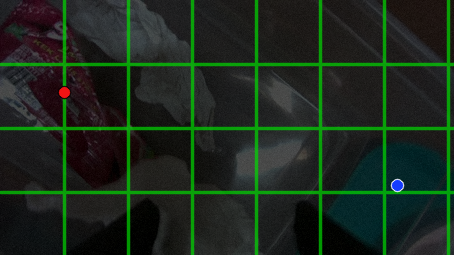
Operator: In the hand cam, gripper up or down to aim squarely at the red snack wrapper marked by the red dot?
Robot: Up
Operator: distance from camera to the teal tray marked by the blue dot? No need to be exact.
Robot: 21 cm
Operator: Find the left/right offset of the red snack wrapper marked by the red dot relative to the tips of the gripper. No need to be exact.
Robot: Left 11 cm
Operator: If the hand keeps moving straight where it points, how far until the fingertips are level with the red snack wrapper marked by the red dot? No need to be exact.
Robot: 7 cm
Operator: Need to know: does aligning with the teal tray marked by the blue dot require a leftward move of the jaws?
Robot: No
